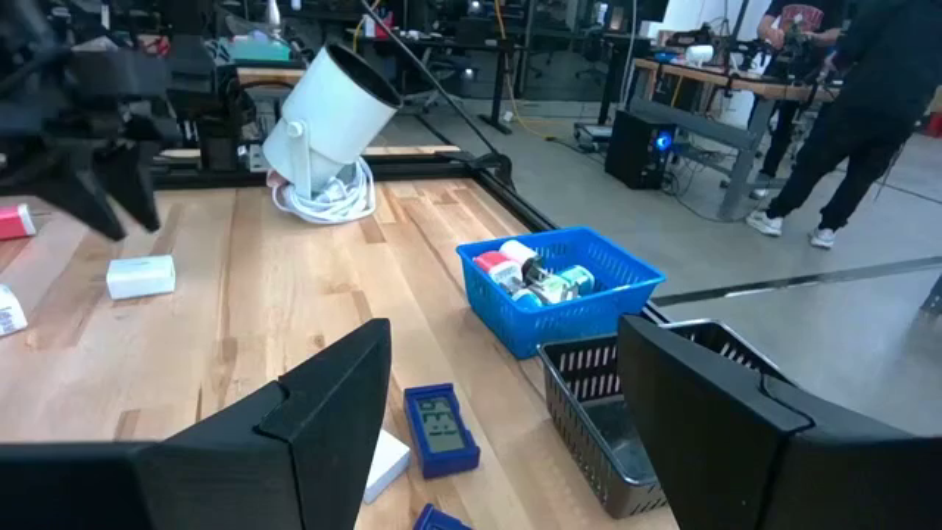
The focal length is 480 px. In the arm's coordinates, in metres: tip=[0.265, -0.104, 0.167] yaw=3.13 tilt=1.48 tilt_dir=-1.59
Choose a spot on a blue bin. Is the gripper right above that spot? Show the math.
Blue bin: pixel (583, 317)
Going straight down, the gripper lands: below the image
Offset right in the image: about 0.088 m
Offset up in the image: about 0.236 m
Image right, in the arm's axes = (cos(yaw), sin(yaw)) = (cos(3.13), sin(3.13)) = (-1.000, 0.012)
Image up, in the arm's axes = (-sin(yaw), cos(yaw)) = (-0.012, -1.000)
Move = offset right * image right + offset up * image up = 0.088 * (-1.000, 0.012) + 0.236 * (-0.012, -1.000) = (-0.091, -0.235) m
Target = tip + move = (0.265, -0.104) + (-0.091, -0.235) = (0.174, -0.339) m
Distance to move = sqrt((-0.091)^2 + (-0.235)^2) = 0.252 m
Lined up (within 0.02 m)? 0.252 >= 0.02, so no
